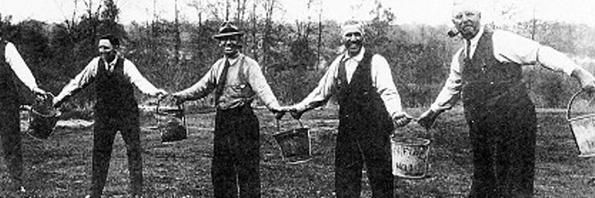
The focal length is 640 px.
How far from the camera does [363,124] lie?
182 inches

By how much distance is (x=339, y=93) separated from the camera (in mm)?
4723

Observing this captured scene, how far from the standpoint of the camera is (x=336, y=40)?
15125 millimetres

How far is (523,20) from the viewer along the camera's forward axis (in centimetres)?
940

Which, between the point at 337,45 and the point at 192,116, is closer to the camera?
the point at 192,116

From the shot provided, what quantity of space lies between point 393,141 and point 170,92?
29.7 feet

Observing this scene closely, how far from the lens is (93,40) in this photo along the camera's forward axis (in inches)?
733

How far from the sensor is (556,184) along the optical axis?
6.62 meters

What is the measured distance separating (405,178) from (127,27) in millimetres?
24828

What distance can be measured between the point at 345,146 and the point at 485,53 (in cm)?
119

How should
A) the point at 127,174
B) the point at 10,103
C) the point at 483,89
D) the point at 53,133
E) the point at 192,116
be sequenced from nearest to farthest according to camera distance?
the point at 483,89 → the point at 10,103 → the point at 127,174 → the point at 53,133 → the point at 192,116

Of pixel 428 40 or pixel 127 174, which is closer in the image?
pixel 127 174

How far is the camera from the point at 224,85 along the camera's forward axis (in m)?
4.91

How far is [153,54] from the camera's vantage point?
17.6 metres

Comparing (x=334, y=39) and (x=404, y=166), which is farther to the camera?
(x=334, y=39)

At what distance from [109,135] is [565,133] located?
8538mm

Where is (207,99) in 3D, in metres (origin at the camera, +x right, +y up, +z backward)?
(-2.21, -0.02, -15.55)

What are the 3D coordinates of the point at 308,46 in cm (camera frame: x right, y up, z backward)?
(33, 165, -2002)

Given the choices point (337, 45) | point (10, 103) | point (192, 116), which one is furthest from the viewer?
point (337, 45)

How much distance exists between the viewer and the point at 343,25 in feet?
15.5

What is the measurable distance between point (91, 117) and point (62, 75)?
11.9ft

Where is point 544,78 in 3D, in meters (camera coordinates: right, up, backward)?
(4.38, 0.36, -11.23)

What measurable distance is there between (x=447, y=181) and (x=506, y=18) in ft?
11.3
